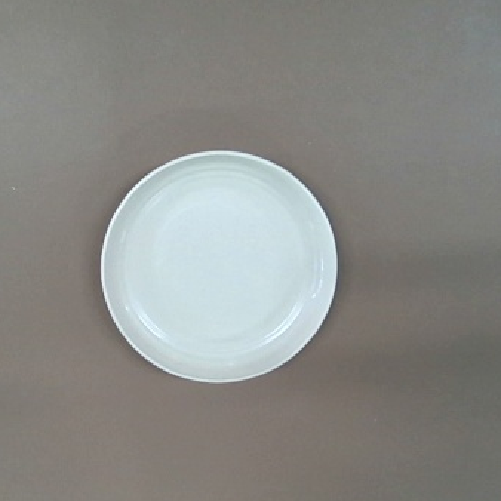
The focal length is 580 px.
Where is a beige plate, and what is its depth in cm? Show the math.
Position in the image: (220, 267)
Opposite edges: (101, 267), (338, 267)
Size in the image = 338 - 101 = 237 px
True size: about 19.9 cm
Depth = focal length * true size / size in the image = 580 * 19.9 / 237 = 48.7 cm
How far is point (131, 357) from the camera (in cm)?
53.2
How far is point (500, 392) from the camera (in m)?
0.531
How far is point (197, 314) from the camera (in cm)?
51.4
